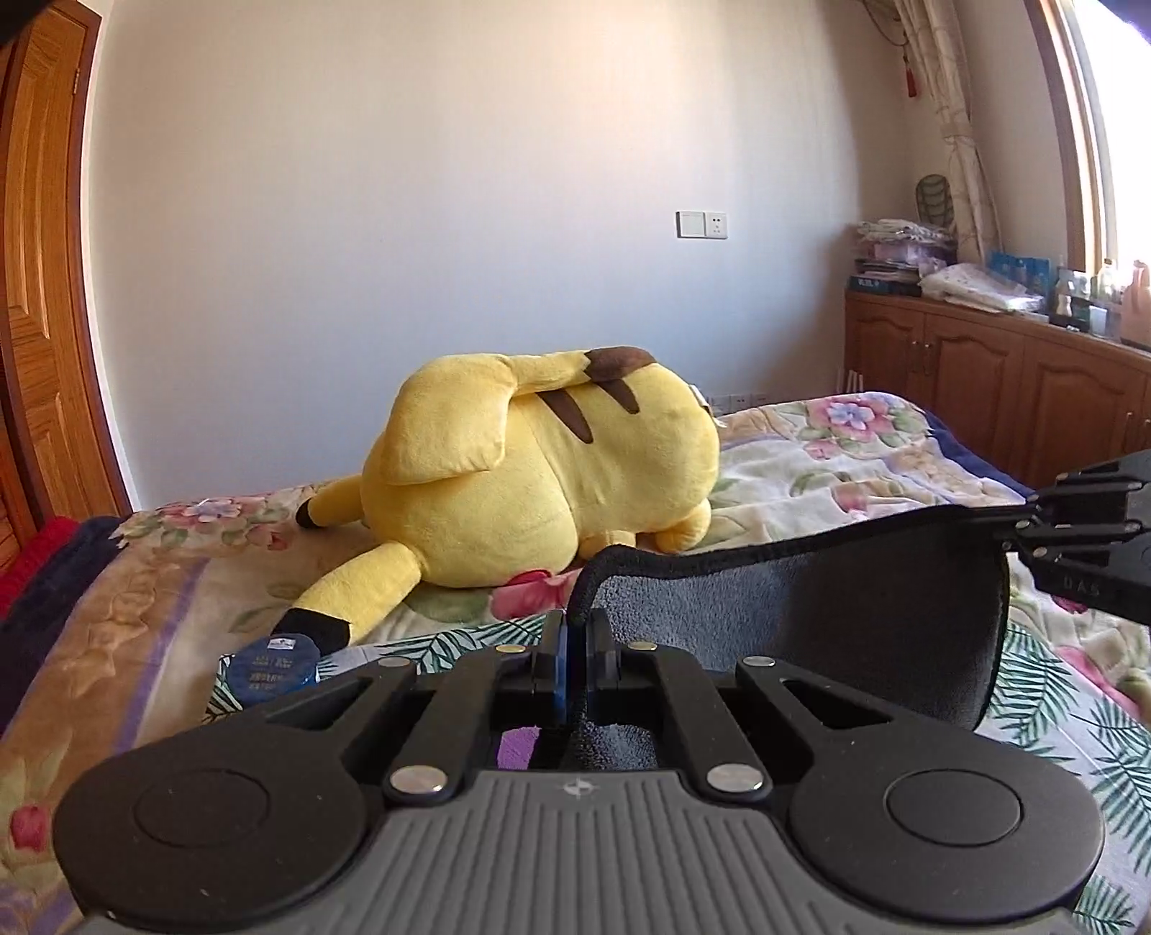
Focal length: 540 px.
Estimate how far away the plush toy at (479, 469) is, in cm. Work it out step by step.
Physical size ≈ 22.9 cm
Edges: (448, 356), (511, 581)
Size in pixels = √((511 − 448)² + (581 − 356)²) = 234 px
Distance = focal length × physical size / size in pixels = 540 × 22.9 / 234 = 52.8 cm
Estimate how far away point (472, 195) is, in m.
1.276
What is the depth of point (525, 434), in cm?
51.9
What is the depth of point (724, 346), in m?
1.625
